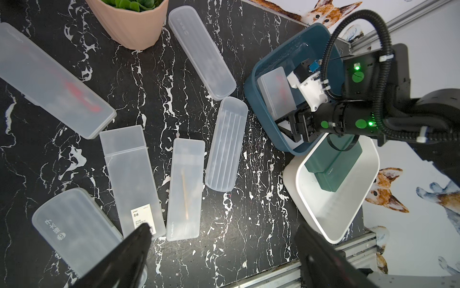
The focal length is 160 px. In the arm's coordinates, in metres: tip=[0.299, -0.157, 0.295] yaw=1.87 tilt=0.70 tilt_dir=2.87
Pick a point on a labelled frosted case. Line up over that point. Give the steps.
Labelled frosted case: pixel (187, 26)
Spot straight below the gripper: (171, 179)
Offset right in the image: about 0.026 m
Offset up in the image: about 0.329 m
Image right, in the arm's axes = (cos(yaw), sin(yaw)) = (cos(1.87), sin(1.87)) = (-0.295, 0.956)
Image up, in the arm's axes = (-sin(yaw), cos(yaw)) = (-0.956, -0.295)
Move = offset right * image right + offset up * image up = 0.026 * (-0.295, 0.956) + 0.329 * (-0.956, -0.295) = (-0.322, -0.072) m
Goal = tip + move = (0.299, -0.157) + (-0.322, -0.072) = (-0.023, -0.229) m
Length of the move = sqrt((-0.322)^2 + (-0.072)^2) = 0.330 m
Lined up before moving (within 0.02 m)? 0.330 >= 0.02, so no
